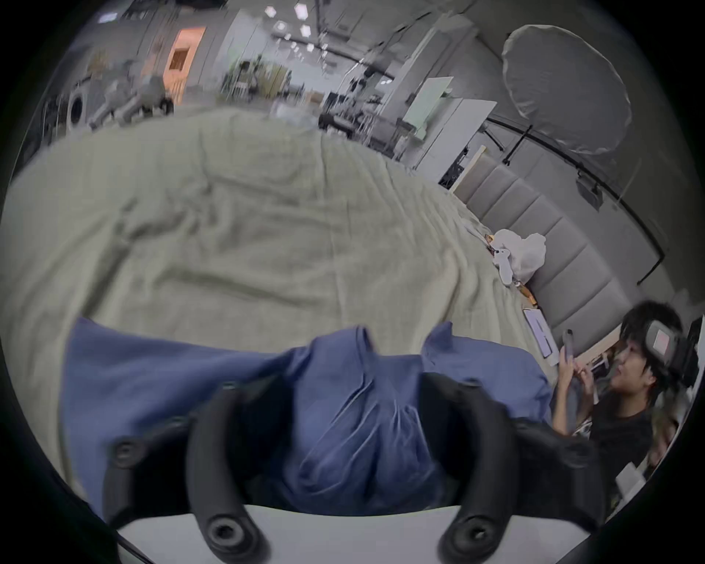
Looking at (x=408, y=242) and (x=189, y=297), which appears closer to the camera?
(x=189, y=297)

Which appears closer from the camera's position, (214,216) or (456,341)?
(214,216)

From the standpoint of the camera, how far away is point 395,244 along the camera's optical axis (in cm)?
32.1

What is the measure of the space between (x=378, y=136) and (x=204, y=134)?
17.173 ft

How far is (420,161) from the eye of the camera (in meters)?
3.033

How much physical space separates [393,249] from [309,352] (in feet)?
0.694

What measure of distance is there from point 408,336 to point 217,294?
181 millimetres

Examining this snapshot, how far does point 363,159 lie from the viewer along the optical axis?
629 mm

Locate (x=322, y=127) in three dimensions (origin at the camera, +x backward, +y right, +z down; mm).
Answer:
(-3034, -541, -2781)

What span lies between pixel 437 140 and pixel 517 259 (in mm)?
3109

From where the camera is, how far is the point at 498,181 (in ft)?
2.700

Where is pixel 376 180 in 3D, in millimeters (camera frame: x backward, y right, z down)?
(-517, 64, -276)

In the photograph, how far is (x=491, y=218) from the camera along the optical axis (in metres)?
0.866

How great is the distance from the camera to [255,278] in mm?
164

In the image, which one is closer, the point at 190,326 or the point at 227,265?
the point at 190,326

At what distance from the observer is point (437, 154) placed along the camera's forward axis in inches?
102.86

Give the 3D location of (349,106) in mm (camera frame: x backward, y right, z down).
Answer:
(-2892, -69, -3197)

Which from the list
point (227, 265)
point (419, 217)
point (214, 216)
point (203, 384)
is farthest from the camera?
point (419, 217)

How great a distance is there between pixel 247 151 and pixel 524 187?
3.598 feet

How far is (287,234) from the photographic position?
218 mm

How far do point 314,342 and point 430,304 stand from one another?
6.71 inches

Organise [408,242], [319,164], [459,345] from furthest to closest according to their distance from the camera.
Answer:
[319,164] → [408,242] → [459,345]

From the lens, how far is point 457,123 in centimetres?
221.7
